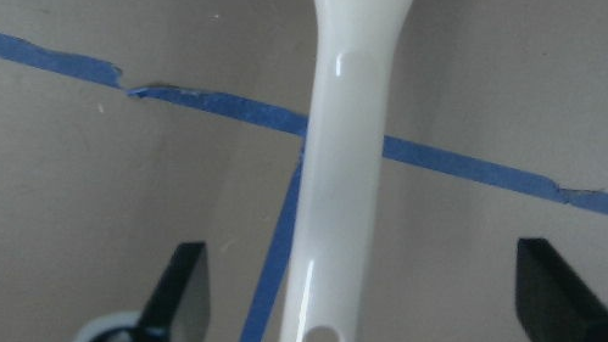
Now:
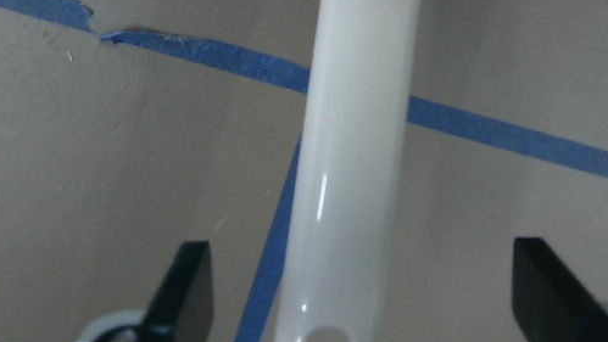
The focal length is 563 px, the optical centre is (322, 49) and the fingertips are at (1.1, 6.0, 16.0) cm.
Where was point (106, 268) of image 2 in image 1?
[126, 288]
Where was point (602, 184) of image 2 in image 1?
[545, 205]
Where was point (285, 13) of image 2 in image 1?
[282, 70]
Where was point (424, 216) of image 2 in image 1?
[399, 236]
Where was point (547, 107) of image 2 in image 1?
[498, 143]
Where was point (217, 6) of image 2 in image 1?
[226, 66]
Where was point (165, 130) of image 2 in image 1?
[180, 169]
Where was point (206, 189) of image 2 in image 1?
[214, 217]
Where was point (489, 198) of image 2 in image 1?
[452, 220]
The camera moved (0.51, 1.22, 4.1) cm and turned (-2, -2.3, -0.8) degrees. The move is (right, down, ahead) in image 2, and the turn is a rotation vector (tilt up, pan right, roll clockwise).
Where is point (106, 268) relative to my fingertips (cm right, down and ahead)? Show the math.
Match in image 1: (126, 288)
Lens distortion: small
With the camera's turn undone = (126, 288) rotated by (2, 2.3, 0.8) degrees = (150, 260)
Disparity in x = 150 - 106 = 44 px
Pixels from centre = 150 - 322 = -172 px
Depth = (focal length * move right - pixels from centre * move ahead) / disparity = (563 * 0.51 - (-172) * 4.1) / 44 = (287.13 - (-705.2)) / 44 = 992.33 / 44 = 22.6 cm
Right of the camera = (x - centre x) * depth / focal length = (106 - 322) * 22.6 / 563 = -8.7 cm
Down from the camera = (y - centre y) * depth / focal length = (268 - 49) * 22.6 / 563 = 8.8 cm
Offset = (right, down, depth) - fingertips = (-8.7, 8.8, 22.6) - (1.1, 6.0, 16.0) = (-9.8, 2.8, 6.6) cm
Would closing now pinch that exact spot? no
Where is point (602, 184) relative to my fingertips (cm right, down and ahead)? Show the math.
Match in image 1: (545, 205)
Lens distortion: small
With the camera's turn undone = (545, 205) rotated by (2, 2.3, 0.8) degrees = (567, 190)
Disparity in x = 567 - 602 = -35 px
Pixels from centre = 567 - 322 = 245 px
Depth = (focal length * move right - pixels from centre * move ahead) / disparity = (563 * 0.51 - 245 * 4.1) / (-35) = (287.13 - 1004.5) / (-35) = -717.37 / (-35) = 20.5 cm
Right of the camera = (x - centre x) * depth / focal length = (602 - 322) * 20.5 / 563 = 10.2 cm
Down from the camera = (y - centre y) * depth / focal length = (184 - 49) * 20.5 / 563 = 4.9 cm
Offset = (right, down, depth) - fingertips = (10.2, 4.9, 20.5) - (1.1, 6.0, 16.0) = (9.1, -1.1, 4.5) cm
Would closing now pinch that exact spot? no
